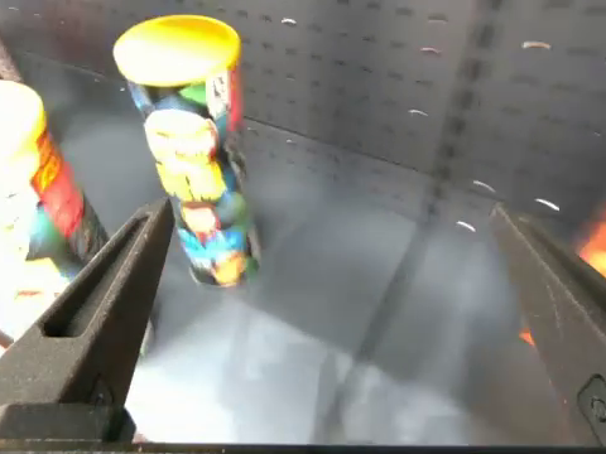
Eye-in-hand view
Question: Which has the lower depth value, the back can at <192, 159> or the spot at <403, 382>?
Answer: The back can at <192, 159>.

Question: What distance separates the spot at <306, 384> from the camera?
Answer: 325 mm.

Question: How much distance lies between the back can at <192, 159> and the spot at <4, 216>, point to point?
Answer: 114 mm.

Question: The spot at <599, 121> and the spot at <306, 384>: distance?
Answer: 311 mm.

